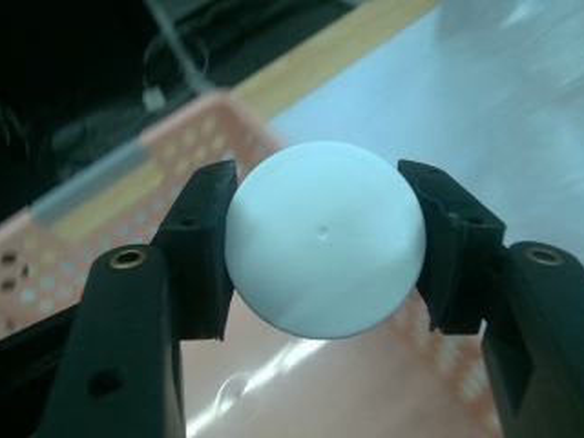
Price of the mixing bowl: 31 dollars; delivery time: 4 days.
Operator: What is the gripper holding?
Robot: A round white lid or cap
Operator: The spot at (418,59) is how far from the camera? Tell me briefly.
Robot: About 348 mm.
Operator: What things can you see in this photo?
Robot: There is a black gripper, a round white lid-like object, a pink basket with holes, a pale surface with a wood-coloured edge, and a thin cable.
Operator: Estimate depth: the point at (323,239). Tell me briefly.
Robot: 89 mm, roughly.
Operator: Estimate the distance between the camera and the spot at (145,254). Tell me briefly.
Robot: Close to 79 mm.
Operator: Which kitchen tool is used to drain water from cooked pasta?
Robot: A colander
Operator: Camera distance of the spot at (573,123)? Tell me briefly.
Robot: Maybe 271 mm.
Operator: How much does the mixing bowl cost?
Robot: 31 dollars
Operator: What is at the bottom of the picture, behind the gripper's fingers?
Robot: It is a pink plastic basket with small holes in its sides.
